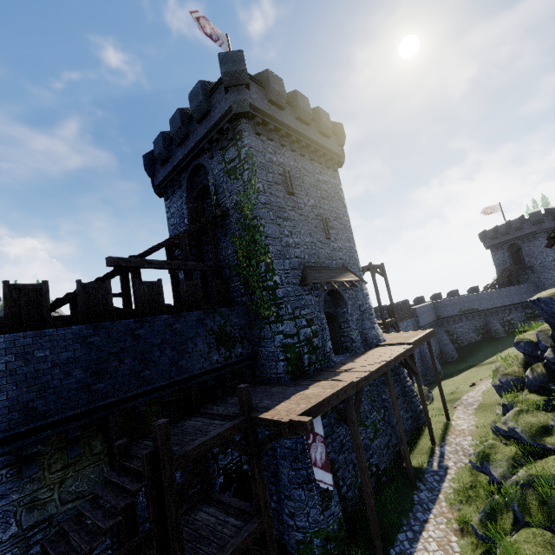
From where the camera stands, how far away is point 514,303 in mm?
42219

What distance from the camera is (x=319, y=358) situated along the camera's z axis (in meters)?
14.7

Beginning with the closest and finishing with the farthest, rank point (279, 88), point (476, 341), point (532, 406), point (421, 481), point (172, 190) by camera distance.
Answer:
point (532, 406) → point (421, 481) → point (279, 88) → point (172, 190) → point (476, 341)

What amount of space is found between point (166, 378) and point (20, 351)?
4488 mm

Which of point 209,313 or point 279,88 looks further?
point 279,88

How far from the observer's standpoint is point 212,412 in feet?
34.2

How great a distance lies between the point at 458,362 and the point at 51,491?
4393cm

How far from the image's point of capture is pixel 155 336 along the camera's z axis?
34.8 feet

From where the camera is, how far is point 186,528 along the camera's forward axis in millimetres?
9109

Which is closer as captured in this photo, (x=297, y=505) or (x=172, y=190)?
(x=297, y=505)

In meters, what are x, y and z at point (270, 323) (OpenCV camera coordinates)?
(-0.32, 2.29, 13.70)

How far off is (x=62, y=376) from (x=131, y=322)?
2517 millimetres

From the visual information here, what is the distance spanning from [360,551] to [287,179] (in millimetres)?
17141

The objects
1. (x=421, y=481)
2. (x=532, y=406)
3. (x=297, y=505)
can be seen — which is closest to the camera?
(x=297, y=505)

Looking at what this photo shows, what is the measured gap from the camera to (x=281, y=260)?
565 inches

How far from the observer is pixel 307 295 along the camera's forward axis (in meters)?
15.2

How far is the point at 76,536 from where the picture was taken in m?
6.09

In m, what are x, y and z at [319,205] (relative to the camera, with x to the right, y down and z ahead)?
(2.79, -4.81, 18.44)

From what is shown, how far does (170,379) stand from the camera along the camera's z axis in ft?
35.0

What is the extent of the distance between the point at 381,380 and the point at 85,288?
16808 millimetres

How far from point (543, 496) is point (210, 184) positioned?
62.6 ft

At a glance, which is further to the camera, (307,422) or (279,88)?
(279,88)

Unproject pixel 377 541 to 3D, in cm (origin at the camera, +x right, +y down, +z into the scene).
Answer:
(367, 968, 1017)
